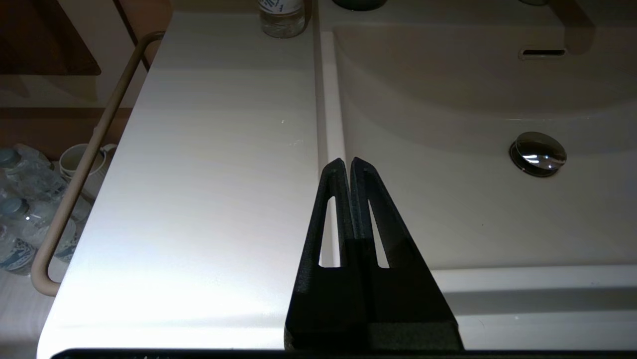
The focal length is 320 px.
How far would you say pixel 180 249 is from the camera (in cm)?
29.1

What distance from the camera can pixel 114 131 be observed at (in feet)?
1.318

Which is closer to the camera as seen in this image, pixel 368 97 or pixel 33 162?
pixel 368 97

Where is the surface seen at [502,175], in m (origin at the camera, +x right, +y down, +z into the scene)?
(0.249, -0.011, 0.435)

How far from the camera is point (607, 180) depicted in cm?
42.3

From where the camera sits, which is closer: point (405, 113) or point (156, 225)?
point (156, 225)

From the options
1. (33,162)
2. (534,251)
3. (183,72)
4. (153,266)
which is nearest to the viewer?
(153,266)

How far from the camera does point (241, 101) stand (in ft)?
1.362

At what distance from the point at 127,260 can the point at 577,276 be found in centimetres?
35.4

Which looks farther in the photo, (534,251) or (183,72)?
(183,72)

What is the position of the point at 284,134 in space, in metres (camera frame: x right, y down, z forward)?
(-0.042, -0.059, 0.387)

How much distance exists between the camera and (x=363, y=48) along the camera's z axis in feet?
1.456

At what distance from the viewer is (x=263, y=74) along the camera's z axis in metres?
0.451

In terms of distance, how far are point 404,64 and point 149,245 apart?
1.296ft

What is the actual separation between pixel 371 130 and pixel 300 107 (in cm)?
9.8

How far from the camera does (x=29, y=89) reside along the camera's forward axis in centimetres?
68.3

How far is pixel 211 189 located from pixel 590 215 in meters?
0.449

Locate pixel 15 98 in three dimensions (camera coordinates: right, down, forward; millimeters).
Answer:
(-673, -188, 710)

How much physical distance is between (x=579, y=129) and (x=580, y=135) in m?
0.013

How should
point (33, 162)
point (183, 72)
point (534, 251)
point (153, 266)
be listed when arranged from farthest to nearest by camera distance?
point (33, 162), point (183, 72), point (534, 251), point (153, 266)

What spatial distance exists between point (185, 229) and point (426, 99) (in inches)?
15.18

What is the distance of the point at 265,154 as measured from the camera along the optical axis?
366 mm

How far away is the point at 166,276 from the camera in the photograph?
0.276 meters
